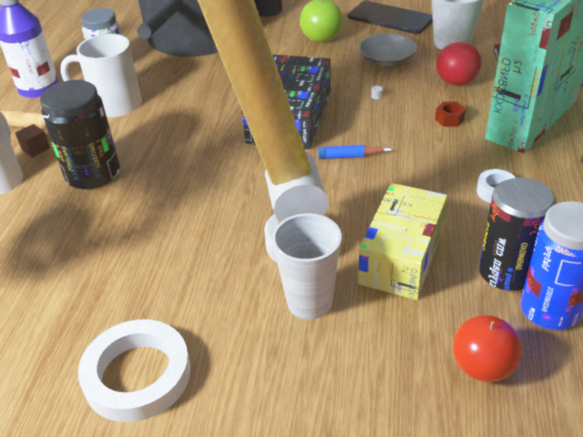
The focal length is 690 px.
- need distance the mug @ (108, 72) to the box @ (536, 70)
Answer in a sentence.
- It comes to 62.1 centimetres.
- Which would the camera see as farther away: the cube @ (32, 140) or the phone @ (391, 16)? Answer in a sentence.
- It's the phone.
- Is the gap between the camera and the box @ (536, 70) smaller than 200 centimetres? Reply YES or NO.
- YES
